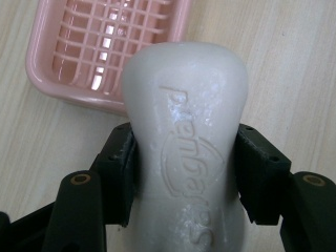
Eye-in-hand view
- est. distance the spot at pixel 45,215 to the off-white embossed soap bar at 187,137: 0.049 m
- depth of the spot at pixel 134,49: 0.155 m
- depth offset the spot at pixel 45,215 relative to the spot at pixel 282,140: -0.095 m
